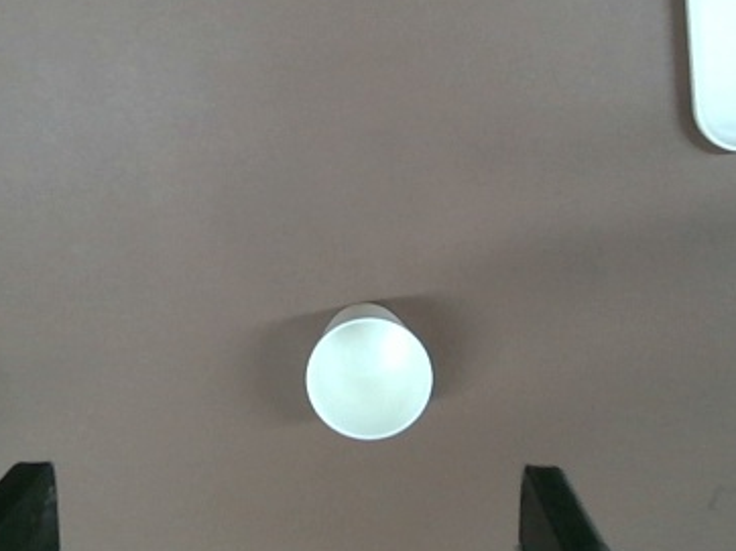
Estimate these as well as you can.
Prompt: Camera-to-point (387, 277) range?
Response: Measured from the camera, point (387, 277) is 563 mm away.

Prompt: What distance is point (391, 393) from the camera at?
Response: Point (391, 393) appears at a camera distance of 499 mm.

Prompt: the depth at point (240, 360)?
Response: Point (240, 360) is at a depth of 572 mm.

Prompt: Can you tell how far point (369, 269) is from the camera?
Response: Point (369, 269) sits 561 mm from the camera.

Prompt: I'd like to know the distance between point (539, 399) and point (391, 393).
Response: The vector from point (539, 399) to point (391, 393) has a length of 140 mm.

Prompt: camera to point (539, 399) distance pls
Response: Point (539, 399) sits 585 mm from the camera.

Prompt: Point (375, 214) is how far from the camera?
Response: From the lens, point (375, 214) is about 553 mm away.

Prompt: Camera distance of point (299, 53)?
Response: Judging by eye, point (299, 53) is 528 mm from the camera.

